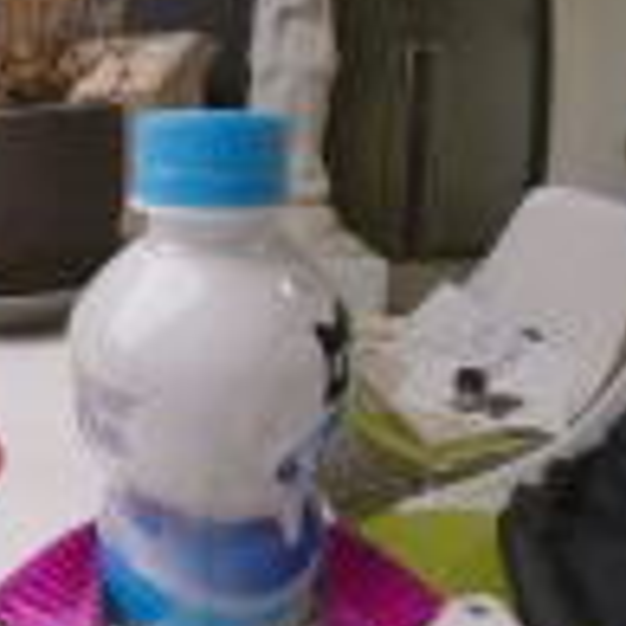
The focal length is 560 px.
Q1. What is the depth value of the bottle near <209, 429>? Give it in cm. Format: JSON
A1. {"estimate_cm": 8.2}

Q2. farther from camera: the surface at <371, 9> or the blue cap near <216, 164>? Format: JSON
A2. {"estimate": "surface at <371, 9>"}

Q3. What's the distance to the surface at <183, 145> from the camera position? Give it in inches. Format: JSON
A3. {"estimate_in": 3.2}

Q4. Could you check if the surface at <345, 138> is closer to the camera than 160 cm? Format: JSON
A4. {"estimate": false}

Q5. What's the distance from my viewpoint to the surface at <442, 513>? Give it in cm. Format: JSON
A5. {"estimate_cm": 72.1}

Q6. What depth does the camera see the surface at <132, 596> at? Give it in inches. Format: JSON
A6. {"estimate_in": 4.0}

